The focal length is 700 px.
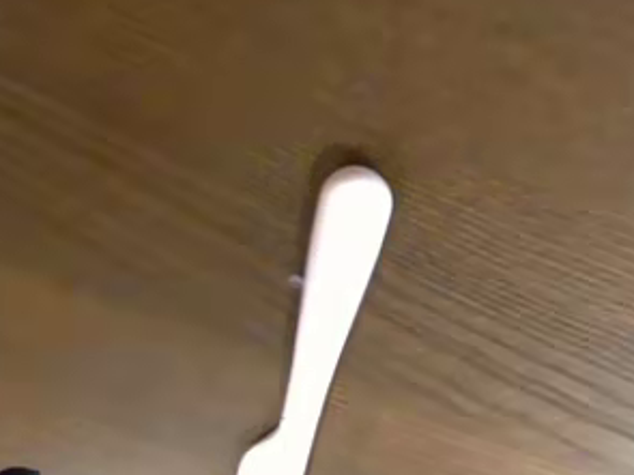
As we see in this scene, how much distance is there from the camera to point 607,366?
220 millimetres

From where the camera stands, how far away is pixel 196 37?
0.739 feet

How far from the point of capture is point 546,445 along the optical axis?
9.08 inches

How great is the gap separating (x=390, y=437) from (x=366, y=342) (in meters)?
0.036

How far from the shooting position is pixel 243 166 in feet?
0.758

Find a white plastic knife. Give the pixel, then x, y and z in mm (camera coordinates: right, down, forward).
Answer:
(308, 372), at (-2, 47, 240)

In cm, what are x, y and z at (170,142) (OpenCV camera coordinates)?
(-4.7, -3.1, 23.4)

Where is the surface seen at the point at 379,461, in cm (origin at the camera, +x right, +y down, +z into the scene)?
(2.2, 7.9, 24.4)

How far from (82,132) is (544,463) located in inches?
7.56

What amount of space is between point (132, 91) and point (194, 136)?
25 mm

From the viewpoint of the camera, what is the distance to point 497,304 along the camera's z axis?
223 millimetres

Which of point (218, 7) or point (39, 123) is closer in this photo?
point (218, 7)

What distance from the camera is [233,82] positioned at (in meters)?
0.226

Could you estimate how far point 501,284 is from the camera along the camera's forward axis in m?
0.222

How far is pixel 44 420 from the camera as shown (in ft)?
0.882

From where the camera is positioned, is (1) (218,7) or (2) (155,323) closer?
(1) (218,7)

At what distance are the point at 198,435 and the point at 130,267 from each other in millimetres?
66
